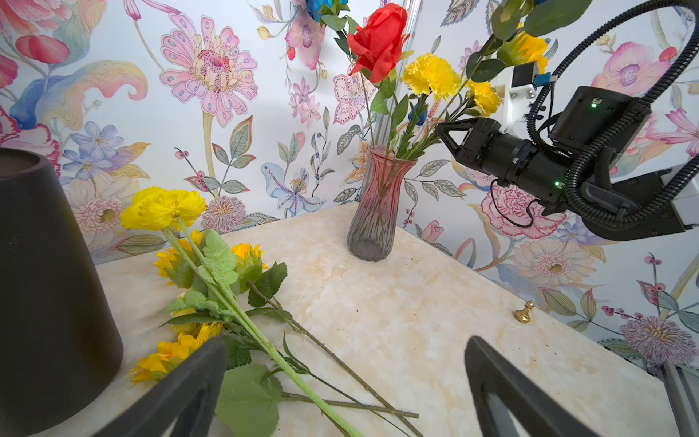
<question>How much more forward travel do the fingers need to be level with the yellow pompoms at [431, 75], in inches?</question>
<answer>11.5 in</answer>
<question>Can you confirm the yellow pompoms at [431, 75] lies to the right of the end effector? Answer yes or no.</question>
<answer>yes</answer>
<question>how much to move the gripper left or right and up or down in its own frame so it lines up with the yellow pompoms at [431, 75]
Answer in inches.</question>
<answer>4.3 in to the right, 3.7 in up</answer>
